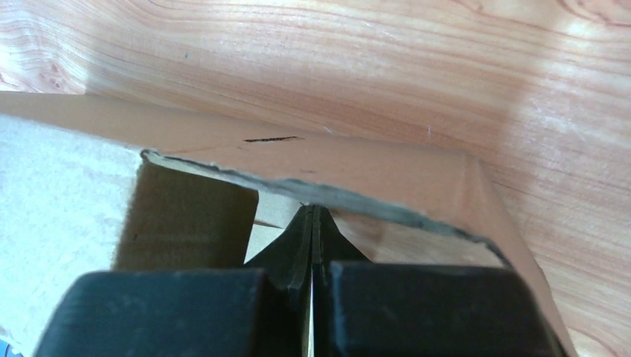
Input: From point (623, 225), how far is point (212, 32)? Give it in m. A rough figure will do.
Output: 0.18 meters
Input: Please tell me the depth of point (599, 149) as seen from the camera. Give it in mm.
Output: 99 millimeters
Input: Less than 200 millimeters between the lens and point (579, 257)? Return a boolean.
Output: true
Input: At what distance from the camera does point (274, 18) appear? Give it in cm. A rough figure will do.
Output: 13 centimeters
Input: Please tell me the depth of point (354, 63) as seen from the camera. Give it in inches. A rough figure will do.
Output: 5 inches
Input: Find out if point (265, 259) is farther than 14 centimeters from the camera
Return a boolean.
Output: false
